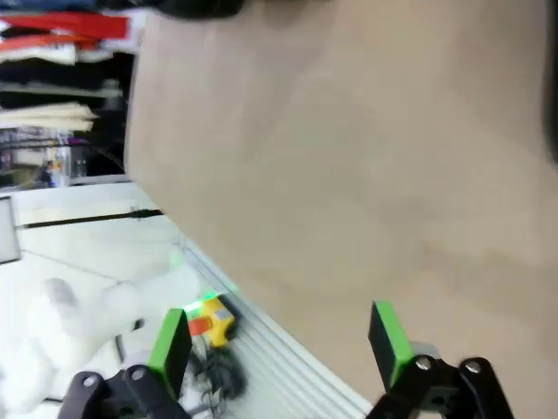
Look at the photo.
Query: What's the camera depth reading for point (479, 128) (centimeters)?
Result: 21.8 cm
Query: Which is nearer to the camera, would you say: point (79, 90) or point (218, 11)?
Result: point (218, 11)
Query: What's the camera's distance to point (542, 219) (centimeters)?
Result: 18.9 cm
Query: What distance is there between point (301, 102) and point (542, 219) (centimeters)?
Result: 25.6 cm
